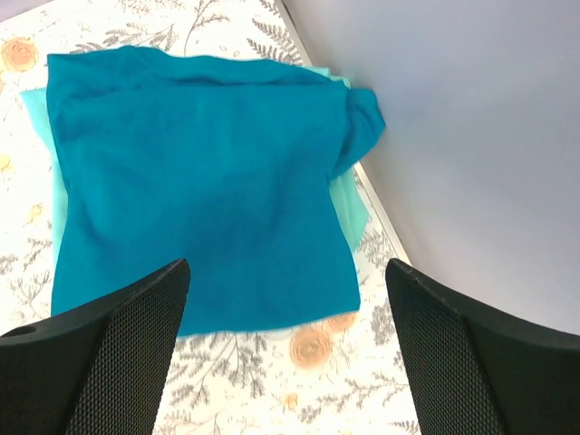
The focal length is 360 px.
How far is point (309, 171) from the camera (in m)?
0.271
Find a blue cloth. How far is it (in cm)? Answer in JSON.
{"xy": [204, 160], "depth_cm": 27.0}
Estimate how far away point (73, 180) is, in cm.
26.1
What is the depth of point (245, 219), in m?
0.273
